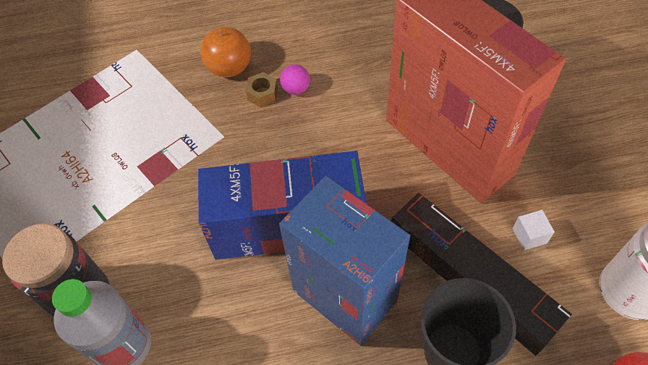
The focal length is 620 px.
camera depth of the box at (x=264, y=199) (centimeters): 64.5
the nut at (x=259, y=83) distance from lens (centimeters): 83.5
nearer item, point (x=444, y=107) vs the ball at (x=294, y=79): point (x=444, y=107)
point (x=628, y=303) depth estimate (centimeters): 63.5
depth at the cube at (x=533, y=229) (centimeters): 68.7
